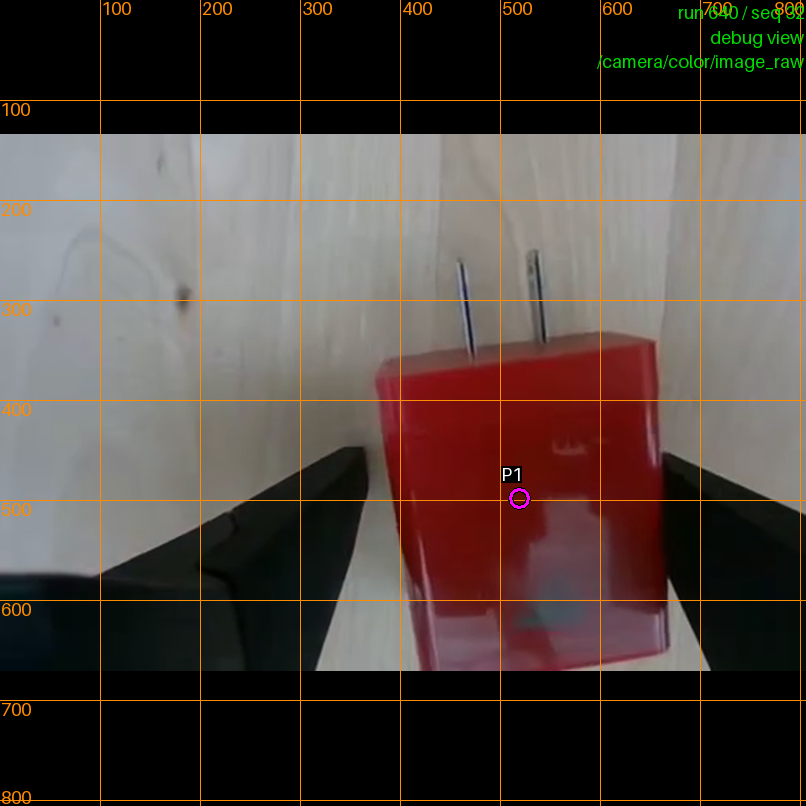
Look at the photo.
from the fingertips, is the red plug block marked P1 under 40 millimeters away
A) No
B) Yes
B
